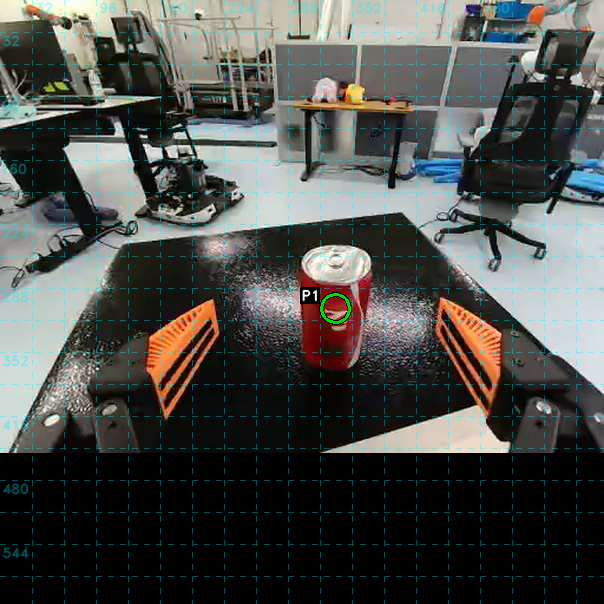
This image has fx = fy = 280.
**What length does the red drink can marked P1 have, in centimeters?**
11.2 cm

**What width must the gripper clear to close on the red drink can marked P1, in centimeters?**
5.4 cm

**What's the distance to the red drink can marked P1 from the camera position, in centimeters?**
21.1 cm

